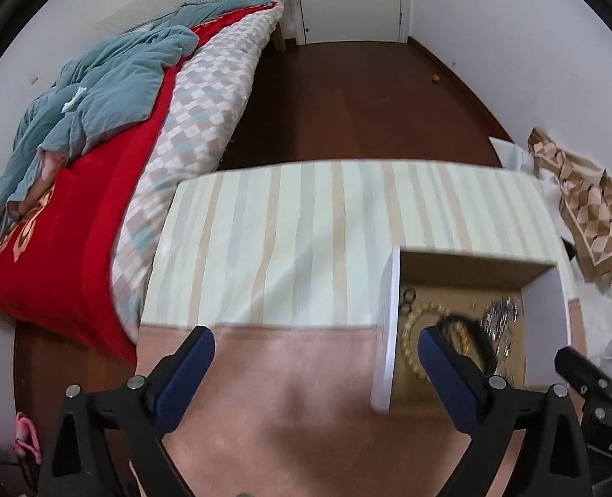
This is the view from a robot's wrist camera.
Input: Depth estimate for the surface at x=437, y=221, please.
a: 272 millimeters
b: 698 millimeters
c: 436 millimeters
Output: a
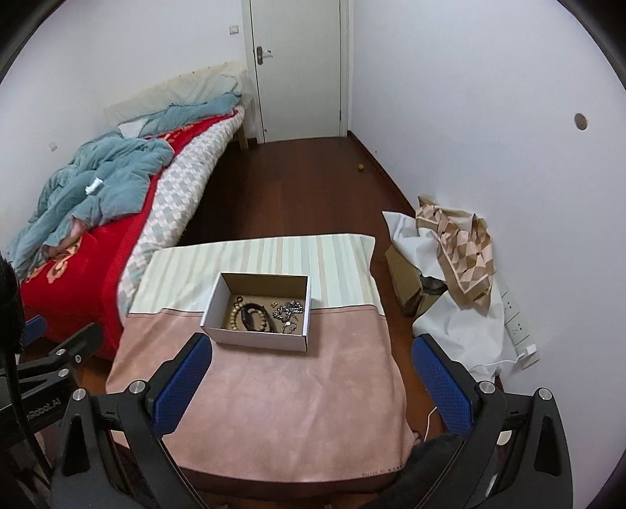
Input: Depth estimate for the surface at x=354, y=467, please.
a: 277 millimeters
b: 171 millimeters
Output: a
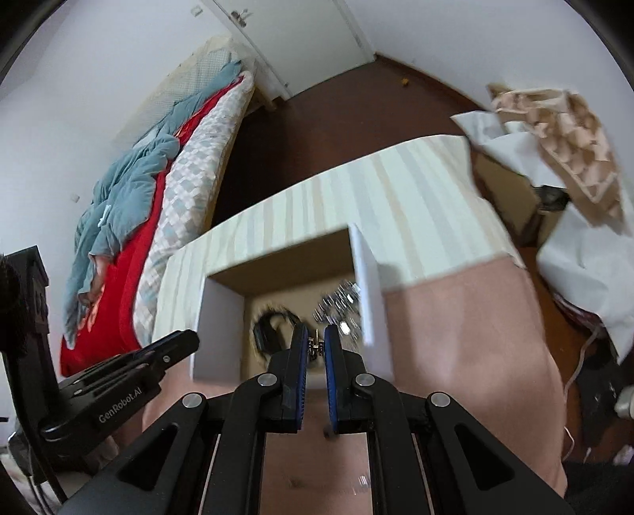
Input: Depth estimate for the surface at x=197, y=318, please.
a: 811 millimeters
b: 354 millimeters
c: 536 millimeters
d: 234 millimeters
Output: d
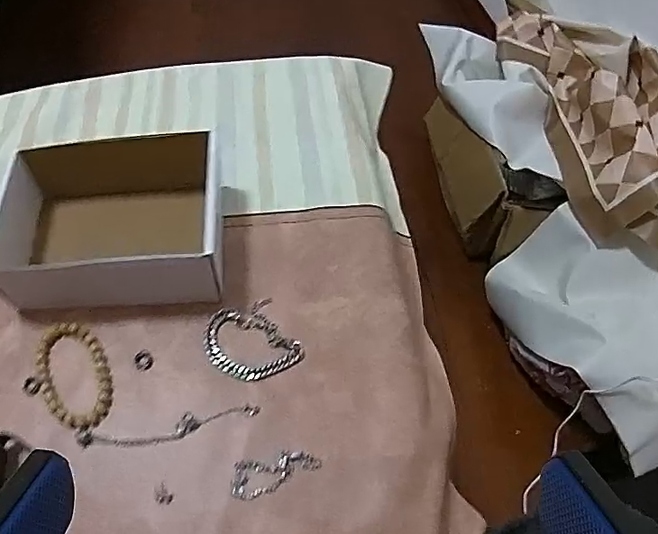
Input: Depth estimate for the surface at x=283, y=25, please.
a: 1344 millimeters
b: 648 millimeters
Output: a
